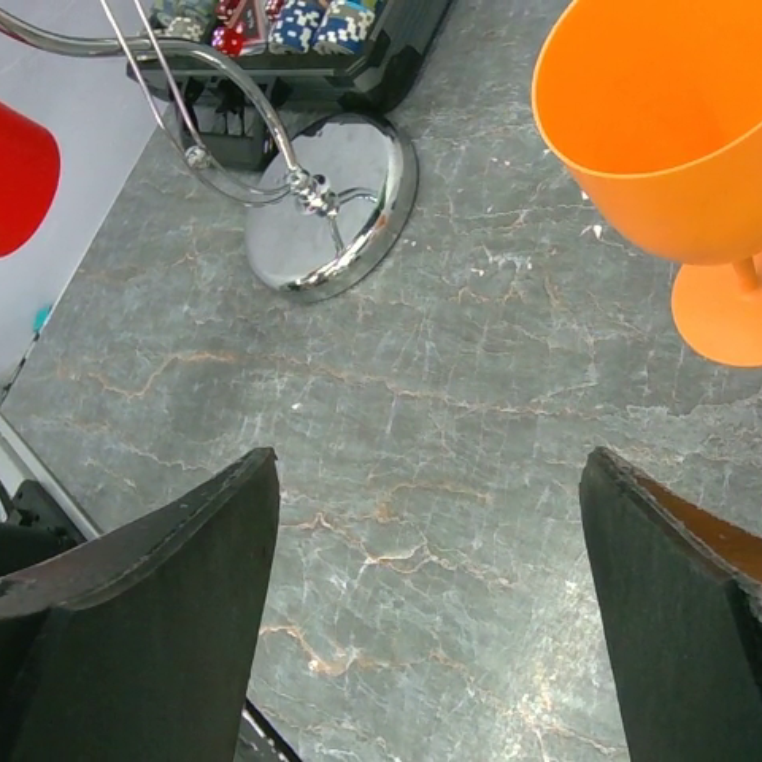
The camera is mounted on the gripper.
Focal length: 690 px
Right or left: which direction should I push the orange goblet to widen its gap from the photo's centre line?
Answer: right
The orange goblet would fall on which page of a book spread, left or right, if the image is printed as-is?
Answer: right
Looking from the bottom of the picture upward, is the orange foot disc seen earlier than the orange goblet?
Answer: yes
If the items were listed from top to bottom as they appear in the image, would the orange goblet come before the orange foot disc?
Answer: yes
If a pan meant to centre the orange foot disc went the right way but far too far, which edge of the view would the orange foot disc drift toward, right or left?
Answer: left
